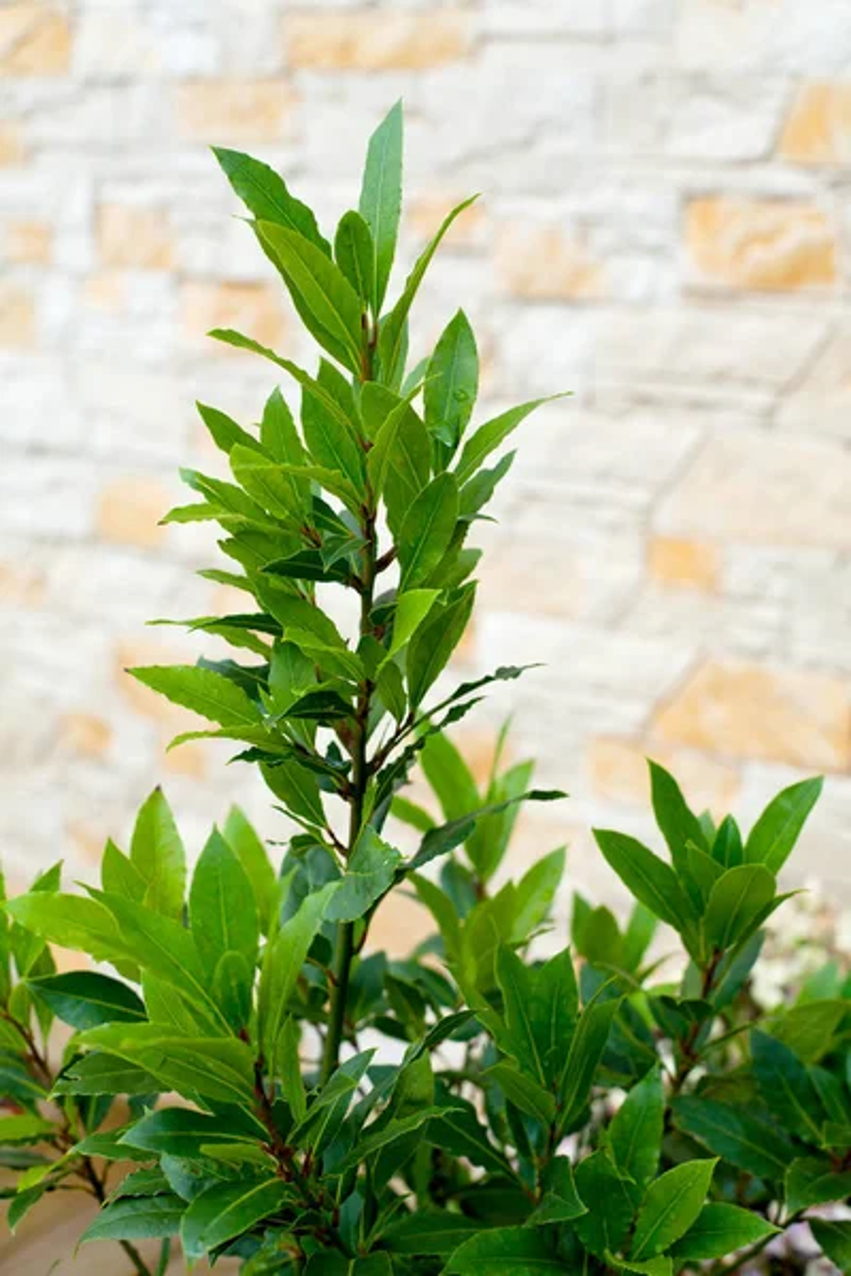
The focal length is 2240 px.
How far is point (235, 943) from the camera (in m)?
0.893
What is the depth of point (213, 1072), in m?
0.870
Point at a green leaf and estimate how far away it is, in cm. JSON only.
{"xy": [384, 196], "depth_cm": 91.7}
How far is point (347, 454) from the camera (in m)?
0.920
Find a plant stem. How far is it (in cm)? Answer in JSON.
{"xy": [354, 821], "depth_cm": 93.9}
